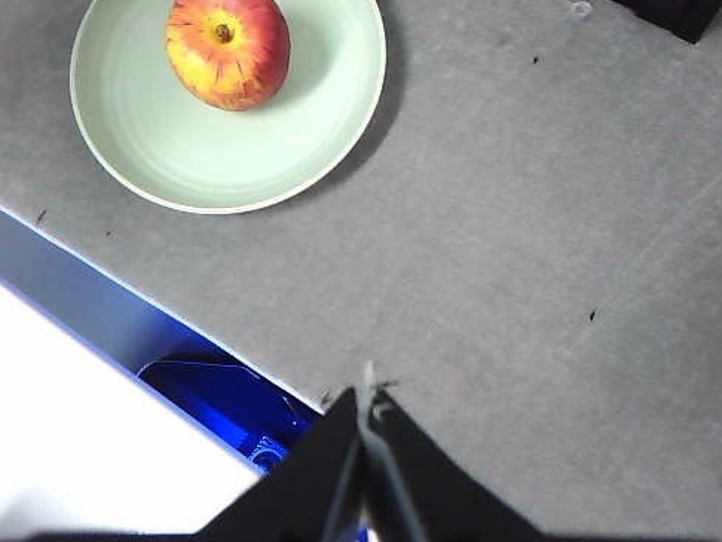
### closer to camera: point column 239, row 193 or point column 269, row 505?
point column 269, row 505

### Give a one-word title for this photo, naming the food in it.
Apple

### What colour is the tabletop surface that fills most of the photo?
Grey

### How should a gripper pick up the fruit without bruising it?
Grip its sides gently

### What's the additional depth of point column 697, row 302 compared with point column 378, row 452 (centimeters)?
28.0

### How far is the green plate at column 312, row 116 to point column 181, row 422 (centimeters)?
20.3

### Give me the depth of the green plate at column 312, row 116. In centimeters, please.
42.2

